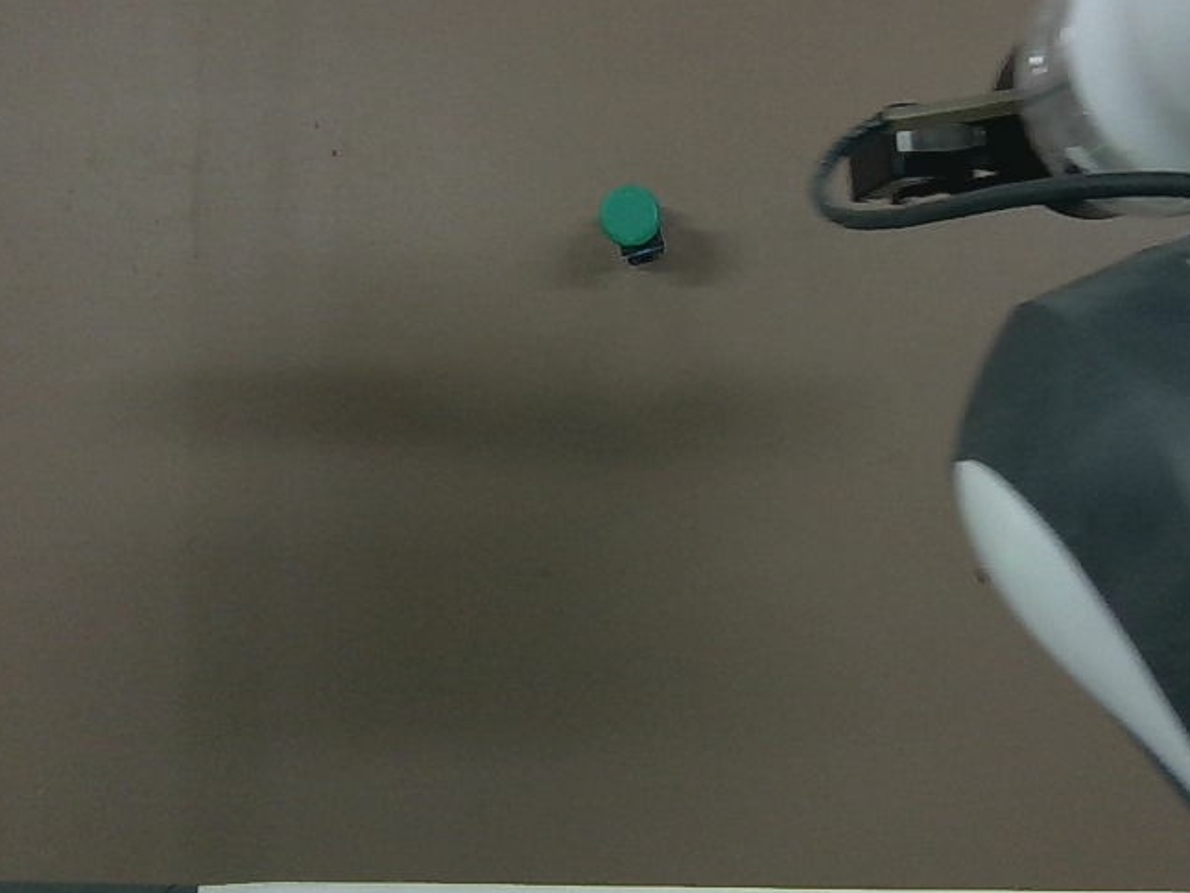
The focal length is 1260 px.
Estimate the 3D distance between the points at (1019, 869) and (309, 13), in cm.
74.4
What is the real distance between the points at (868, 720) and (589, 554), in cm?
21.4
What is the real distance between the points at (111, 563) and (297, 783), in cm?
18.9
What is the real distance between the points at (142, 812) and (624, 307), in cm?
44.7
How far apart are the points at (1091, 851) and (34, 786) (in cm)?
68.4
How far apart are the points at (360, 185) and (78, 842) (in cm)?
45.9
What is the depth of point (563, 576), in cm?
83.6
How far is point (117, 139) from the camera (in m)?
0.850
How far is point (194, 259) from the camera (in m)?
0.847
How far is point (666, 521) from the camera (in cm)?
84.1
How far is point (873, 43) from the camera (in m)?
0.873
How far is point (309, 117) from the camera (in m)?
0.861
